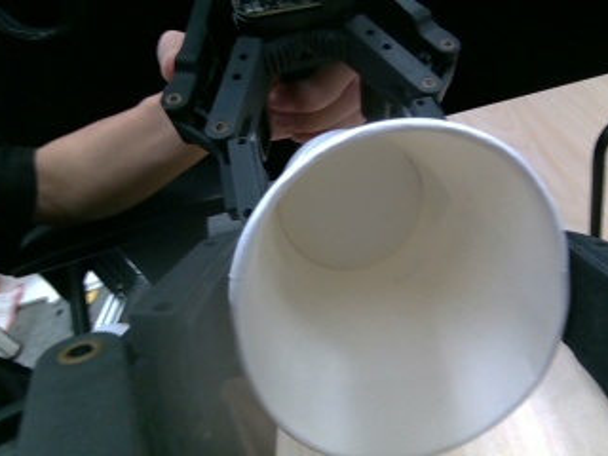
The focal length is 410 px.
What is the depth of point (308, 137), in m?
0.22
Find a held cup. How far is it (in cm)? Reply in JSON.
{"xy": [398, 285], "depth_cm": 13.7}
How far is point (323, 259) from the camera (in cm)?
15.4
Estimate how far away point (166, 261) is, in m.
0.47
